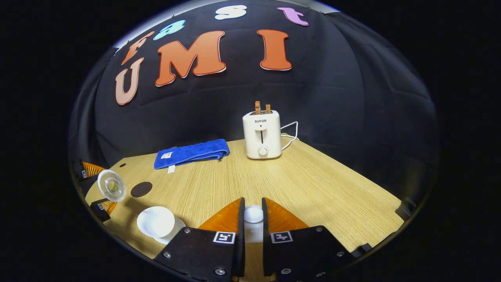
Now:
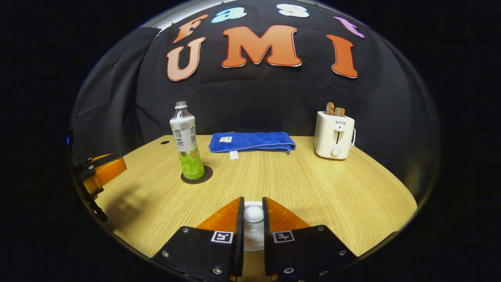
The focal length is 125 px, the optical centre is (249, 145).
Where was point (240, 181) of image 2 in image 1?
[169, 193]
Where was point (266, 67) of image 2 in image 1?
[194, 79]
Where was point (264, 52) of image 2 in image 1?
[190, 64]
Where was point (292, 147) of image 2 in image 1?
[225, 153]
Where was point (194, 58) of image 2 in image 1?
[134, 80]
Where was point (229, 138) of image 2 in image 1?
[169, 153]
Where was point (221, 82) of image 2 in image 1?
[156, 100]
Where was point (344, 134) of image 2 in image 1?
[267, 132]
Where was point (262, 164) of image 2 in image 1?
[192, 174]
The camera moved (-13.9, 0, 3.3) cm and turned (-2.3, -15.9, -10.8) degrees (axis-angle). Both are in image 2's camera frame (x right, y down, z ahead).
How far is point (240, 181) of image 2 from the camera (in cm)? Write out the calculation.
Match in image 1: (169, 193)
Lens distortion: too large to triangulate
Depth: about 30.0 cm
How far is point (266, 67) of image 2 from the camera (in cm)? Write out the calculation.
Match in image 1: (194, 79)
Lens distortion: too large to triangulate
Depth: about 47.7 cm
